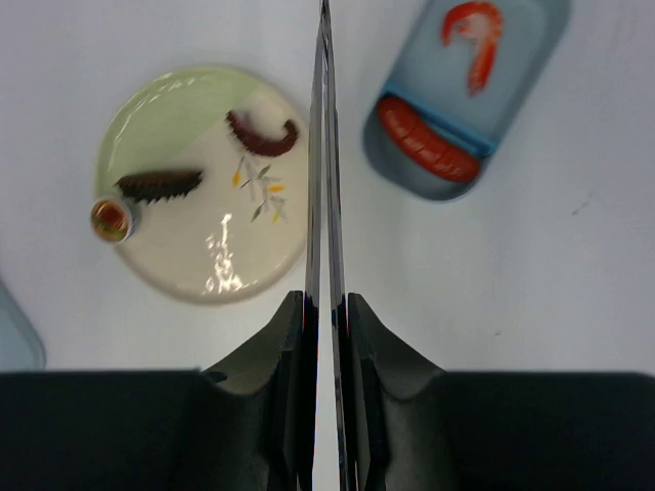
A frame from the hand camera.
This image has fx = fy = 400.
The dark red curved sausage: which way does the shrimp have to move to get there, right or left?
left
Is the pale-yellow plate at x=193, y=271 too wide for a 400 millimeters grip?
No.
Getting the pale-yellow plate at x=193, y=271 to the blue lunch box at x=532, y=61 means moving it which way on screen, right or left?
right
